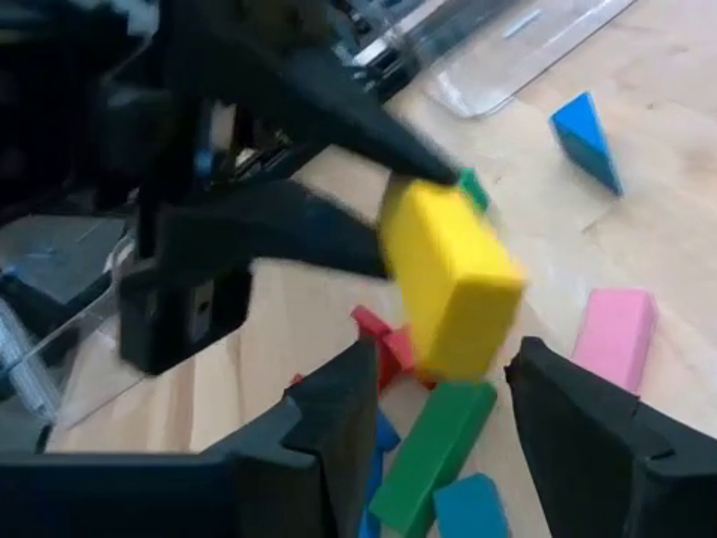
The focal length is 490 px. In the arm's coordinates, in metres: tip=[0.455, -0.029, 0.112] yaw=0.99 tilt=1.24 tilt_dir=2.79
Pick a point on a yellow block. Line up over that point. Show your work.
Yellow block: at (459, 278)
Going straight down, the gripper lands at: (452, 353)
Offset right in the image ≈ 0.014 m
Offset up in the image ≈ -0.003 m
Image right, in the arm's axes = (cos(yaw), sin(yaw)) = (cos(0.99), sin(0.99)) = (0.549, 0.836)
Image up, in the arm's axes = (-sin(yaw), cos(yaw)) = (-0.836, 0.549)
Move = offset right × image right + offset up × image up = 0.014 × (0.549, 0.836) + (-0.003) × (-0.836, 0.549) = (0.010, 0.010) m
Target = tip + move = (0.455, -0.029) + (0.010, 0.010) = (0.465, -0.019) m
Distance to move = √(0.010² + 0.010²) = 0.014 m
Lined up before moving (within 0.02 m)? 0.014 < 0.02, so yes
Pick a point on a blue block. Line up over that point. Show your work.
Blue block: at (469, 510)
Going straight down, the gripper lands at: (452, 353)
Offset right in the image ≈ -0.049 m (measured parallel to the ground, though from here the point appears right of the landing spot)
Offset up in the image ≈ 0.005 m (measured parallel to the ground, though from here the point appears below the landing spot)
Image right, in the arm's axes = (cos(yaw), sin(yaw)) = (cos(0.99), sin(0.99)) = (0.549, 0.836)
Image up, in the arm's axes = (-sin(yaw), cos(yaw)) = (-0.836, 0.549)
Move = offset right × image right + offset up × image up = -0.049 × (0.549, 0.836) + 0.005 × (-0.836, 0.549) = (-0.031, -0.038) m
Target = tip + move = (0.455, -0.029) + (-0.031, -0.038) = (0.424, -0.067) m
Distance to move = √((-0.031)² + (-0.038)²) = 0.049 m
Lined up before moving (within 0.02 m)? 0.049 ≥ 0.02, so no
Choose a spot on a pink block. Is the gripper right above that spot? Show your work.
Pink block: at (619, 320)
Going straight down, the gripper lands at: (452, 353)
Offset right in the image ≈ 0.027 m
Offset up in the image ≈ 0.066 m
Image right, in the arm's axes = (cos(yaw), sin(yaw)) = (cos(0.99), sin(0.99)) = (0.549, 0.836)
Image up, in the arm's axes = (-sin(yaw), cos(yaw)) = (-0.836, 0.549)
Move = offset right × image right + offset up × image up = 0.027 × (0.549, 0.836) + 0.066 × (-0.836, 0.549) = (-0.040, 0.059) m
Target = tip + move = (0.455, -0.029) + (-0.040, 0.059) = (0.415, 0.030) m
Distance to move = √((-0.040)² + 0.059²) = 0.071 m
Lined up (within 0.02 m)? 0.071 ≥ 0.02, so no
